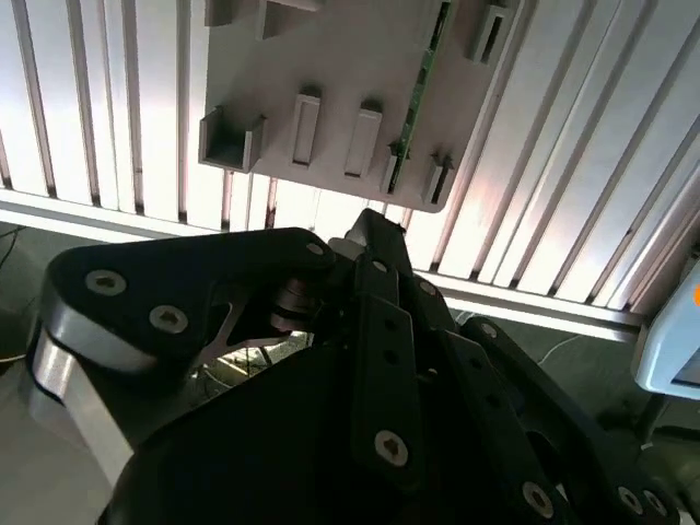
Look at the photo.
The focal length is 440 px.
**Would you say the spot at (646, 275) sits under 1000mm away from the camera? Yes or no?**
Yes

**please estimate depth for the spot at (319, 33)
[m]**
0.305m

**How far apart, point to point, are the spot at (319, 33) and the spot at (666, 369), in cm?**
43.0cm

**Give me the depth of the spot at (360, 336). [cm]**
8.9cm

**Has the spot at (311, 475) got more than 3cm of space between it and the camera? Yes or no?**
Yes

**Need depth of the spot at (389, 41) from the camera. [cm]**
30.6cm

